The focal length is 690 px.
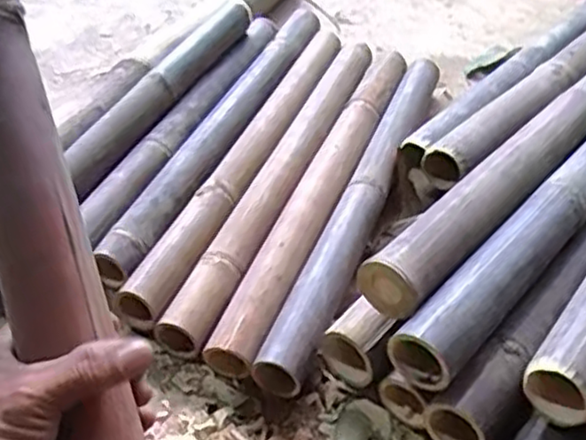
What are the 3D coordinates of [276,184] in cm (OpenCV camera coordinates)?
(-2.1, -4.4, 87.0)

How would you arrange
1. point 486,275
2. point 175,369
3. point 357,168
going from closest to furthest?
point 486,275 < point 175,369 < point 357,168

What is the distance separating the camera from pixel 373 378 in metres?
0.673

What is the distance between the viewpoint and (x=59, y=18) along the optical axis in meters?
1.221

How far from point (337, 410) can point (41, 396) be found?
39.6 cm

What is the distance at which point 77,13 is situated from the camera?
48.87 inches

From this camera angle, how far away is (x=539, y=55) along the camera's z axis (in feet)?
3.644

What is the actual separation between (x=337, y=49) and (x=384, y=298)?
61.6 cm

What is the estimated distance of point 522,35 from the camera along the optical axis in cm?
131.3

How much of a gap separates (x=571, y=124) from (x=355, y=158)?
10.71 inches

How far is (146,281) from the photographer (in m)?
0.732

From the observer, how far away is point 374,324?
66.6 centimetres

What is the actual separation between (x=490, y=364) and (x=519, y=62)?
0.629 m

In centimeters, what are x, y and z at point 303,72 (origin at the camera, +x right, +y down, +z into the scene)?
(1.7, -23.0, 107.8)

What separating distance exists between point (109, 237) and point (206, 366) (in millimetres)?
187

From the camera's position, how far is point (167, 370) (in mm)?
711

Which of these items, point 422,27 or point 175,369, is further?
point 422,27

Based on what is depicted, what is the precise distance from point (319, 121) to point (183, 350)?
406 mm

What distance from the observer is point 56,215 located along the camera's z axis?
1.300ft

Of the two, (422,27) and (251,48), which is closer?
(251,48)

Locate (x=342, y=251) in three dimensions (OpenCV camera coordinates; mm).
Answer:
(56, 36, 781)

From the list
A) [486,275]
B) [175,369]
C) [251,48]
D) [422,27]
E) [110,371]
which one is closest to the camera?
[110,371]

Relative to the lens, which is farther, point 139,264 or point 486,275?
point 139,264
